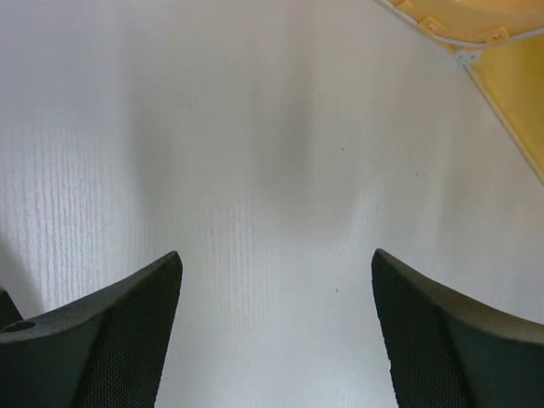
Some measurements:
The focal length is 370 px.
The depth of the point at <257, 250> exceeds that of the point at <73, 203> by 5.8 cm.
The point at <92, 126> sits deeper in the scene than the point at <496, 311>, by 17.6 cm.
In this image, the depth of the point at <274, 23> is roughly 29.7 cm.
